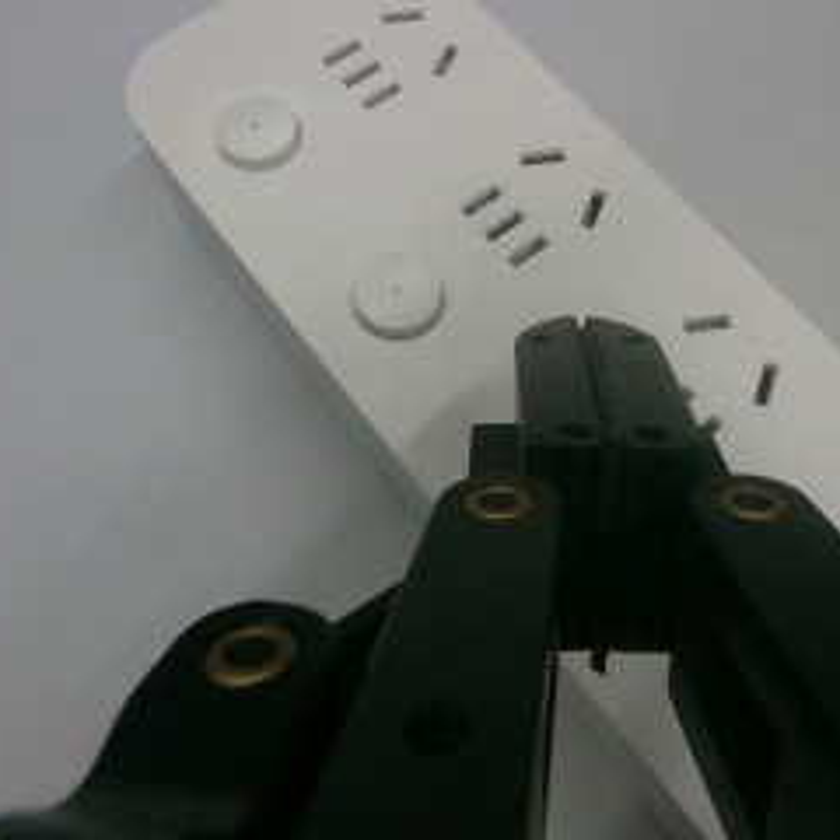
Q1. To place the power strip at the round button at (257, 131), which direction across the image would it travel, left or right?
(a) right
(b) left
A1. (b)

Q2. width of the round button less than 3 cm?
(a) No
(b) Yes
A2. (b)

